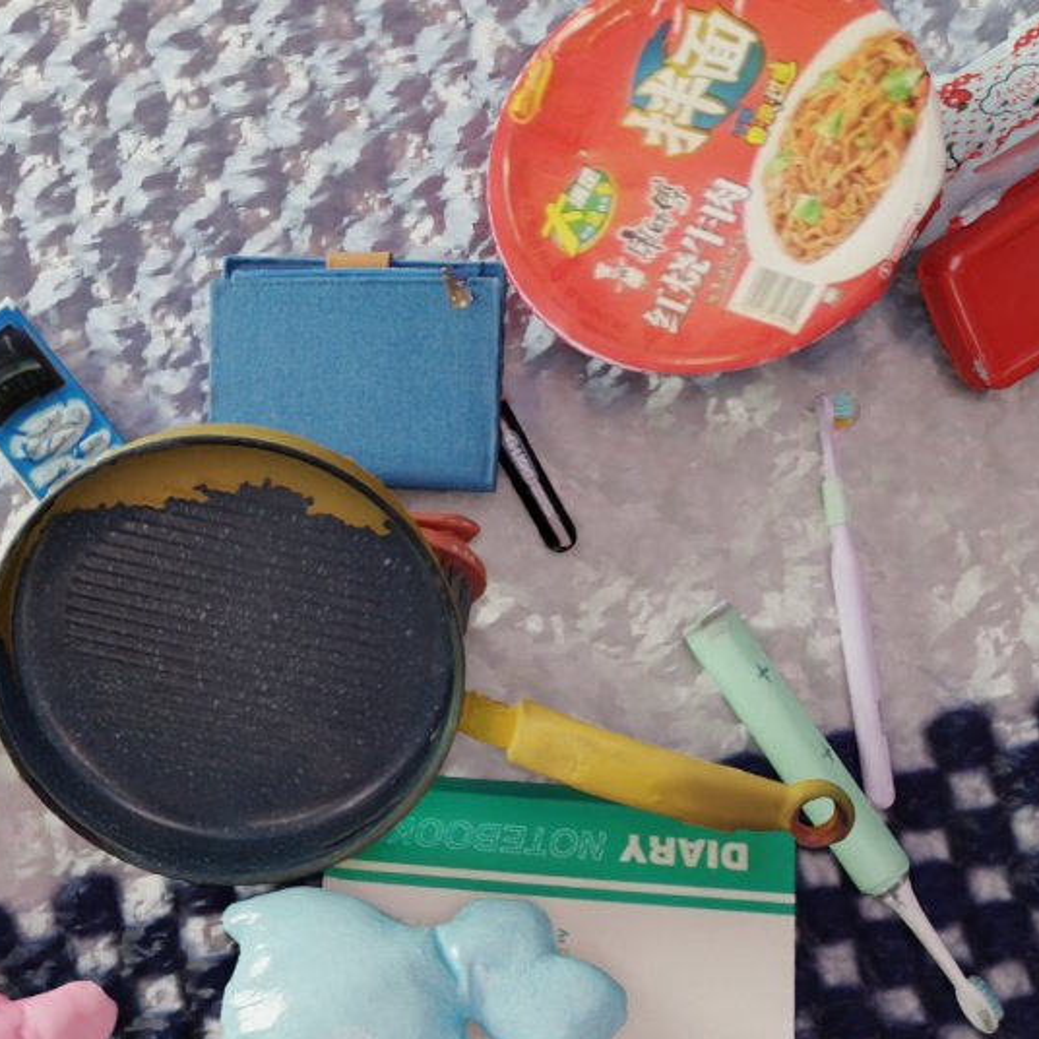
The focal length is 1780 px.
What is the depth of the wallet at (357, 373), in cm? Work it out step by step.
Edges: (208, 373), (501, 373)
Physical size: about 13.1 cm
Apparent size = 501 - 208 = 293 px
Distance from the camera = focal length * physical size / apparent size = 1780 * 13.1 / 293 = 79.6 cm
